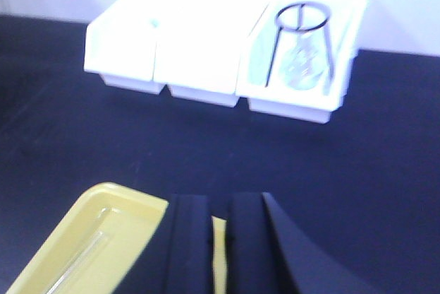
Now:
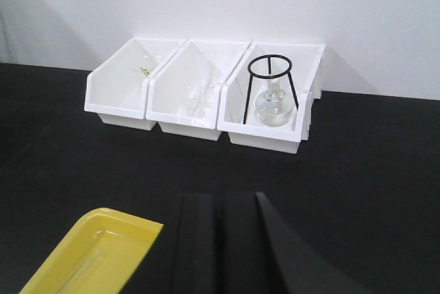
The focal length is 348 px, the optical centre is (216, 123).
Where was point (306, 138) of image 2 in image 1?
[341, 105]
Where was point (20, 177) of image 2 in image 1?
[16, 143]
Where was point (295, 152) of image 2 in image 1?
[325, 121]
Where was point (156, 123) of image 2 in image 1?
[165, 86]
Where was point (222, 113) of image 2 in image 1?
[242, 75]
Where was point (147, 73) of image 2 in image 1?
[155, 25]
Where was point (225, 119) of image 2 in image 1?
[245, 82]
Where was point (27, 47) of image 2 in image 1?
out of view
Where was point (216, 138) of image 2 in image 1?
[233, 105]
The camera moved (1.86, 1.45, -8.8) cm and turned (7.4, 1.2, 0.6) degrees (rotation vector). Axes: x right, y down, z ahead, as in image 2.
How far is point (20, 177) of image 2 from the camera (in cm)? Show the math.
In image 1: (16, 143)
Lens distortion: small
With the camera's turn undone = (16, 143) rotated by (-7.4, -1.2, -0.6) degrees = (3, 191)
Shift in x = 3 - 20 = -17 px
Pixels from centre = 3 - 216 = -213 px
Depth = (focal length * move right - pixels from centre * move ahead) / shift = (348 * 1.86 - (-213) * (-8.8)) / (-17) = (647.28 - 1874.4) / (-17) = -1227.12 / (-17) = 72.2 cm
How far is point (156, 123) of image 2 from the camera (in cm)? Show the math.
In image 1: (165, 86)
Lens distortion: small
With the camera's turn undone = (165, 86) rotated by (-7.4, -1.2, -0.6) degrees = (158, 132)
Shift in y = 132 - 123 = 9 px, too small to triangulate
Depth by eye ≈ 78.4 cm
